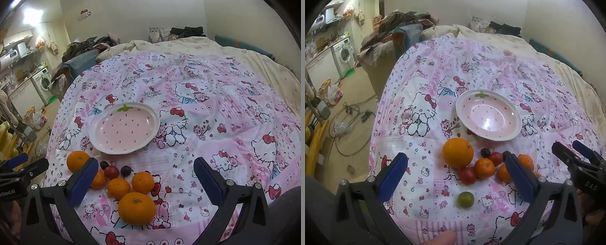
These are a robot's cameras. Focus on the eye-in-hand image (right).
Measured in 3D, the distance from the pink strawberry-pattern plate seen at 516,115 to the green tomato seen at 465,199 is 280 mm.
Measured in 3D, the distance from the Hello Kitty sheet seen at 437,75 to the spot at 466,192 is 396 mm.
Measured in 3D, the distance from the spot at 401,115 to the spot at 392,71 is 205 mm.
Measured in 3D, the distance from the spot at 521,204 to the spot at 418,45 is 675 mm.
Measured in 3D, the distance from the spot at 489,192 to the spot at 545,124 is 324 mm.
In camera coordinates, the Hello Kitty sheet seen at 437,75 has a depth of 420 mm.
The camera is separated from the green tomato seen at 465,199 by 164 mm.
From the viewpoint of this photo, the pink strawberry-pattern plate seen at 516,115 is 326 mm away.
